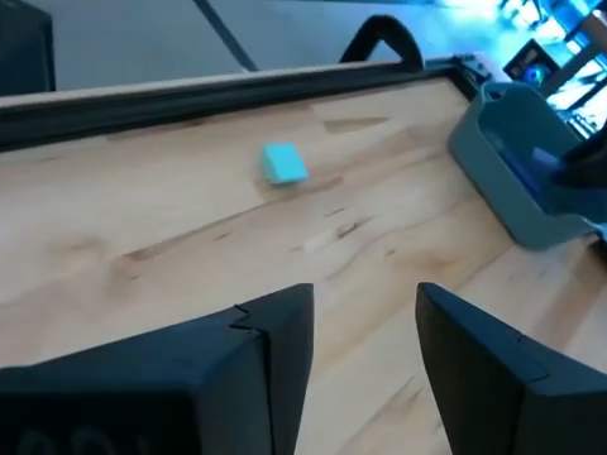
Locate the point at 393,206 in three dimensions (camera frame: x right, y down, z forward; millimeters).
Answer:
(88, -20, 394)

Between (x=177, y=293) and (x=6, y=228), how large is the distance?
102 millimetres

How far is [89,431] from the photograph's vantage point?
0.037m

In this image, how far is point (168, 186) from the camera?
0.990 ft

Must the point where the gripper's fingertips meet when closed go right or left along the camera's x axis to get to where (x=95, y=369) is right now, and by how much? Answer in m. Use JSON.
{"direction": "left", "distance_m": 0.040}

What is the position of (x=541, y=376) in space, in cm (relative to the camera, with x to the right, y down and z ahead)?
(3.5, 2.2, 5.7)

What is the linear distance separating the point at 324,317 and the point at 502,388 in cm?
23.9

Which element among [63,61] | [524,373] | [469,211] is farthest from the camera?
[63,61]

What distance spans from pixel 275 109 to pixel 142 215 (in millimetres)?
176

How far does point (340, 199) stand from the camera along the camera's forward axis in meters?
0.369

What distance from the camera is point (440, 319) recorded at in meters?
0.085

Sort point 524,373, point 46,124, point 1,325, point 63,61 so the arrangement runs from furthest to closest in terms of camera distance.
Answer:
point 63,61 → point 46,124 → point 1,325 → point 524,373

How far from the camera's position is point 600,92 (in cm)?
237.0

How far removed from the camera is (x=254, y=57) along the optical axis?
184.4 centimetres

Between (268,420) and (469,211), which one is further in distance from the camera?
(469,211)

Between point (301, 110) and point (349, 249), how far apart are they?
15.9 centimetres

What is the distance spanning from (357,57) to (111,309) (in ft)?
1.494

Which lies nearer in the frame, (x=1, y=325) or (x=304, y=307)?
(x=304, y=307)

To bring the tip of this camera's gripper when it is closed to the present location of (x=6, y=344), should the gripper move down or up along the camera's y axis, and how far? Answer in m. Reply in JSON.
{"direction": "down", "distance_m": 0.039}

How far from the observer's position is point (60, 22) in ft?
4.860

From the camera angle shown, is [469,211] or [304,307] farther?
[469,211]

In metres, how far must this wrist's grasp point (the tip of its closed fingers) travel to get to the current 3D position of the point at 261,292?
0.186

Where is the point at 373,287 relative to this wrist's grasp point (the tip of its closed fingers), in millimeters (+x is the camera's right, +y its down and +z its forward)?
(41, 29, 222)

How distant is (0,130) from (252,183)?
0.165 metres

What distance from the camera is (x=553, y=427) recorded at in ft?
0.163

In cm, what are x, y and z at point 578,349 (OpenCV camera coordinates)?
(28.1, 12.4, 39.7)

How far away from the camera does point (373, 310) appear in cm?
31.8
